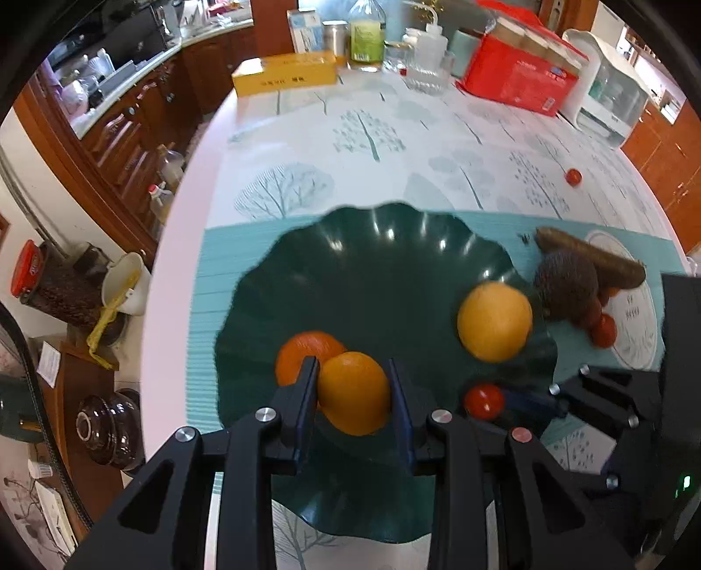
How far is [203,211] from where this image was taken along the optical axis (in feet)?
0.786

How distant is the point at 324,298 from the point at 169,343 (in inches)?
5.36

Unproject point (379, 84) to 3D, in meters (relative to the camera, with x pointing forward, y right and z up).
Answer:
(0.366, 0.053, 0.376)

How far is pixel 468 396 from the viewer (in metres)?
0.156

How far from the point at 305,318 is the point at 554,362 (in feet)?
0.625

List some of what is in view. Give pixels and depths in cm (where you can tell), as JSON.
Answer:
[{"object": "tangerine", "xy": [302, 353]}, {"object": "orange", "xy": [354, 393], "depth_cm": 10.0}, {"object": "plate", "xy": [373, 263], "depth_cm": 20.3}]

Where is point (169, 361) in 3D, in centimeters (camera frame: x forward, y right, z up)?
(17.9, -14.6, -5.2)

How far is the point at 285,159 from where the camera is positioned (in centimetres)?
26.8

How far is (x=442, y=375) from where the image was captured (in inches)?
6.81

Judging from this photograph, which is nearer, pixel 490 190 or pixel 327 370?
pixel 327 370

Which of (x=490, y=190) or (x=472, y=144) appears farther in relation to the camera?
(x=472, y=144)

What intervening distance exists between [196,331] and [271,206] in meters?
0.133

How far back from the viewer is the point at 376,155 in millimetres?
271

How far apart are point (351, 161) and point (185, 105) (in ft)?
6.075

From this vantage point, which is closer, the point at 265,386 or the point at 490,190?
the point at 265,386

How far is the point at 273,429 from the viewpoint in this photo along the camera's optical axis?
0.238ft

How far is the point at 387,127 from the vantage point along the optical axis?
29.8 centimetres

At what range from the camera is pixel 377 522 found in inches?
4.76
